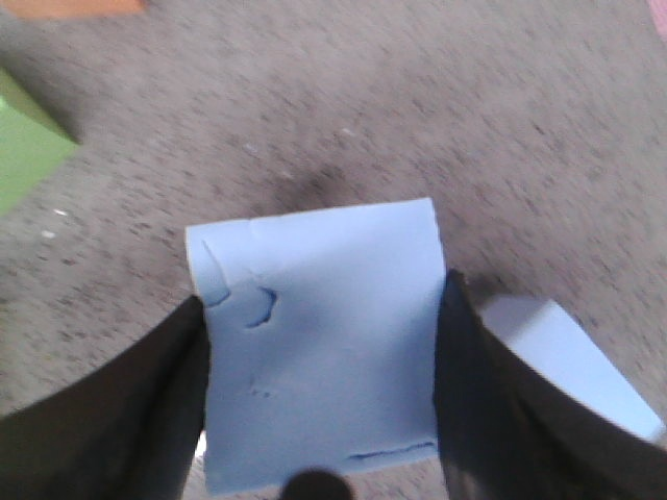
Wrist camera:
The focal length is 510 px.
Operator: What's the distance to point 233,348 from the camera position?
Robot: ~11.6 centimeters
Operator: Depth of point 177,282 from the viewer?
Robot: ~23.4 centimeters
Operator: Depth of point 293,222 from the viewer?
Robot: ~11.9 centimeters
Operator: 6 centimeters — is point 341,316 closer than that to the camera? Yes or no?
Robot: no
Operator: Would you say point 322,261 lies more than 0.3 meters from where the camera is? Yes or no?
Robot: no
